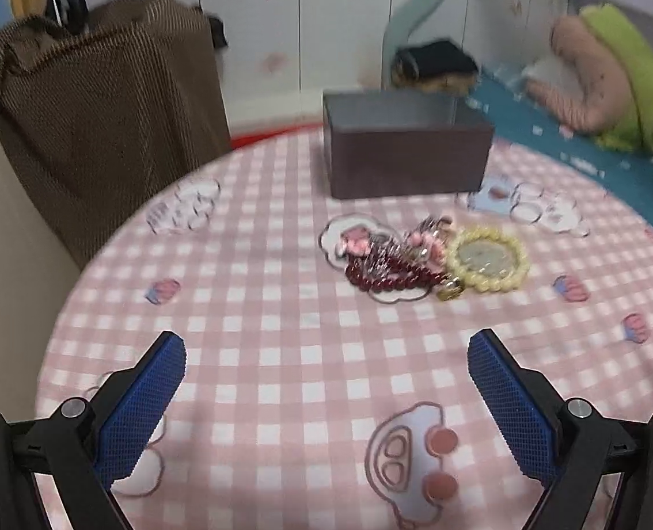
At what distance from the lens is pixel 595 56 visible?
0.92 m

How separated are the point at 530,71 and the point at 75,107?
67.16 inches

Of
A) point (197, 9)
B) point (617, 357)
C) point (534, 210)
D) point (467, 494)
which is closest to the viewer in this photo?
point (467, 494)

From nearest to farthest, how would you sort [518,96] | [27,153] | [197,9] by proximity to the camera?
[27,153] → [197,9] → [518,96]

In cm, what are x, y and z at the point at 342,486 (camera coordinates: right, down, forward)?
(0.8, 10.9, 15.0)

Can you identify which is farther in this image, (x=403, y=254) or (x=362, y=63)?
(x=362, y=63)

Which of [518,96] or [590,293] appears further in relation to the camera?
[518,96]

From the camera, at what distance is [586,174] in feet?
2.92

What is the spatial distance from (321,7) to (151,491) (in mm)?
1586

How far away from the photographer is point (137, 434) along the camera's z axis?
75 mm

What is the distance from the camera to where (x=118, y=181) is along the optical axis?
72.0 centimetres

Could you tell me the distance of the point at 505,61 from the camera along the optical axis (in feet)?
4.97

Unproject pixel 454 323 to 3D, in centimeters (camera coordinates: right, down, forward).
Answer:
(8.2, 3.8, 21.6)

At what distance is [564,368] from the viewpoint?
0.18 metres

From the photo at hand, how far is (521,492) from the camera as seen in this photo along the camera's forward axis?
0.447ft

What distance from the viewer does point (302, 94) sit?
1397 mm

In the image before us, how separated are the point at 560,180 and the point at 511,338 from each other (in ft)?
0.79

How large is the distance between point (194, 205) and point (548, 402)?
0.31m

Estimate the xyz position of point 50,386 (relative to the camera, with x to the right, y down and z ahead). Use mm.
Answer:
(-185, 87, 177)

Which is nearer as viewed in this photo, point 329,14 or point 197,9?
point 197,9

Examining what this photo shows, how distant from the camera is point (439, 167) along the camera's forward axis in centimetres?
29.0

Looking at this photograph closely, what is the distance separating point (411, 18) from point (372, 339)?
160.1 cm

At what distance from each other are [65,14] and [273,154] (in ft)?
3.74
